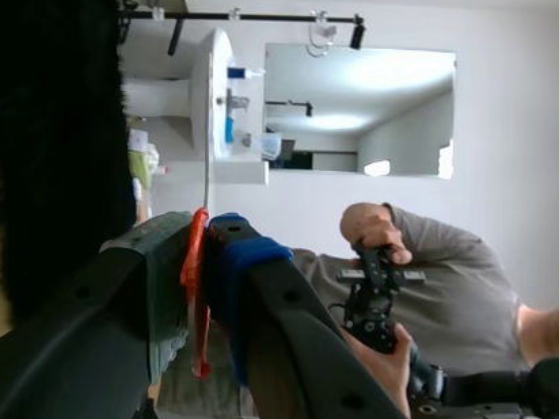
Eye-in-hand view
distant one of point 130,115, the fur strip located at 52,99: point 130,115
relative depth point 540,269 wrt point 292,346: 2.3 meters
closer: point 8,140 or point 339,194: point 8,140
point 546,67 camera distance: 2.4 meters
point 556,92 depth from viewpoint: 2.4 meters
